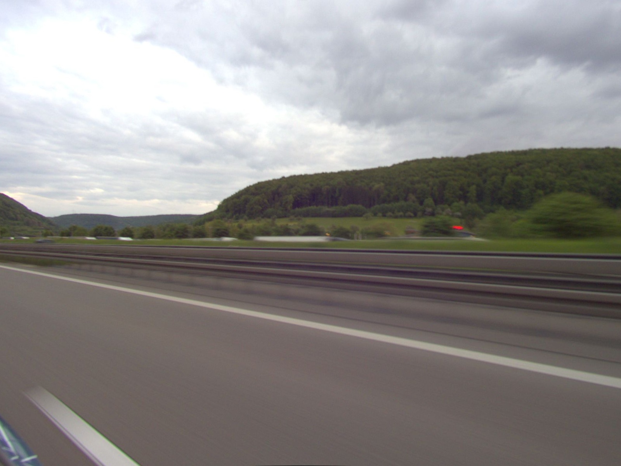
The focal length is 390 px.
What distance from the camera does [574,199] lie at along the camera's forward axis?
4523 cm

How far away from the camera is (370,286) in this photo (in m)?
7.17

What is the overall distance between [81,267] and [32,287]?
631cm

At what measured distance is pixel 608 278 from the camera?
688 cm

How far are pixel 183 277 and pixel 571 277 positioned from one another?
10356 mm

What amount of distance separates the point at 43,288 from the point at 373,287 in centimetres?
984

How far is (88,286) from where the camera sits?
11581mm

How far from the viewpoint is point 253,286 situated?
1122 cm

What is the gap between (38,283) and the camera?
487 inches

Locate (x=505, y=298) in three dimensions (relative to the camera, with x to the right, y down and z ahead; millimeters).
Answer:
(2860, 943, 5741)

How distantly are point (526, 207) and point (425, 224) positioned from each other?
85.3 feet

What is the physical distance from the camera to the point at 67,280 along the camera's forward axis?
13.3 m

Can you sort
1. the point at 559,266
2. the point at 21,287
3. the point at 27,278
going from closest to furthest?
the point at 559,266 → the point at 21,287 → the point at 27,278

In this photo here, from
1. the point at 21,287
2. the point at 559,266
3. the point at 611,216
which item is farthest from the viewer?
the point at 611,216

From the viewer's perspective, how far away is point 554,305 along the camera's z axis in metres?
5.34

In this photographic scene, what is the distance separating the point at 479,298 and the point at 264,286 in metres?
6.51

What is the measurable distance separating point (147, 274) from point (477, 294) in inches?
499

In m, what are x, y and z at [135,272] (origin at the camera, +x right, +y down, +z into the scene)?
(-7.21, 1.58, 15.82)

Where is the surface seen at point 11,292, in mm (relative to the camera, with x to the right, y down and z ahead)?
(-8084, 1578, 10354)

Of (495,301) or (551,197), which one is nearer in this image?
(495,301)

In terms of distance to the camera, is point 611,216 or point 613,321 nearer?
point 613,321

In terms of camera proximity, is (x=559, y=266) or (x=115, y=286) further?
(x=115, y=286)

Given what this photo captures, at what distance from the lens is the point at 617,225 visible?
151 feet
